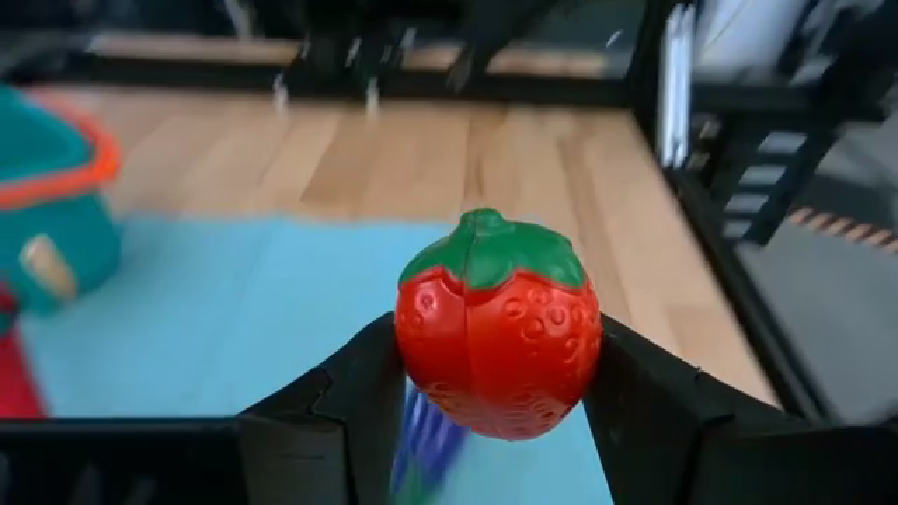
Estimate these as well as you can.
Could you estimate how far the strawberry is from the fingertips of the gripper? No need to be exact.
Answer:
3 centimeters
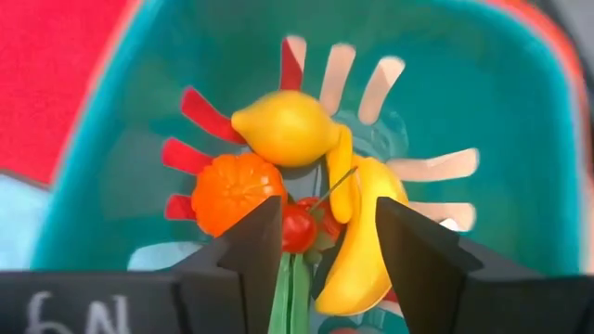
Could you estimate how far the lemon at <282, 125> is from the fingertips of the gripper? No need to be exact.
Answer:
7 centimeters
